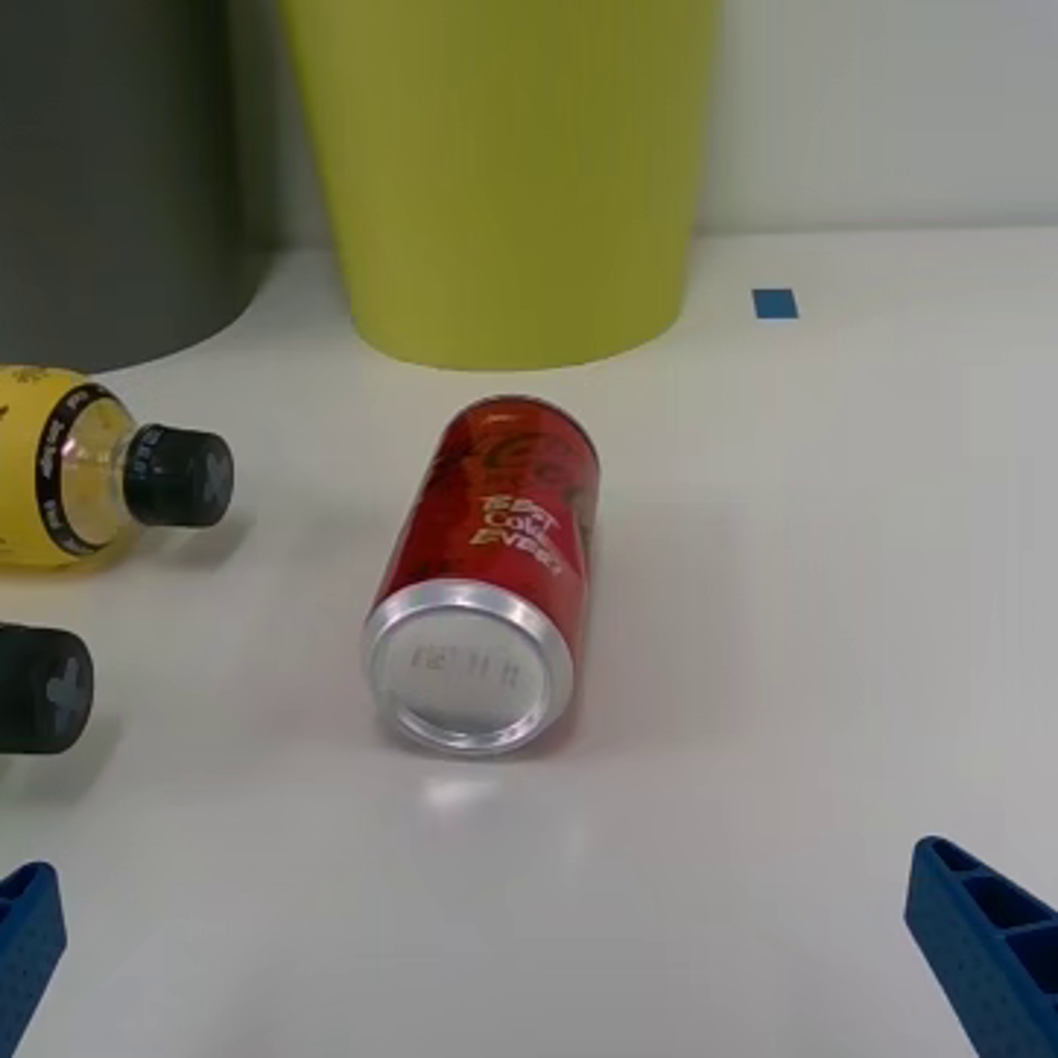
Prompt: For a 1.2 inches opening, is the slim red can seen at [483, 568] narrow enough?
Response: no

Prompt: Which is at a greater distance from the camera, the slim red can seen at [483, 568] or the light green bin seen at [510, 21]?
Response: the light green bin

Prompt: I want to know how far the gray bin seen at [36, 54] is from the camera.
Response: 43.1 centimetres

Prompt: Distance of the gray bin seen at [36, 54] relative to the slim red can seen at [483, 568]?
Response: 30.4 centimetres

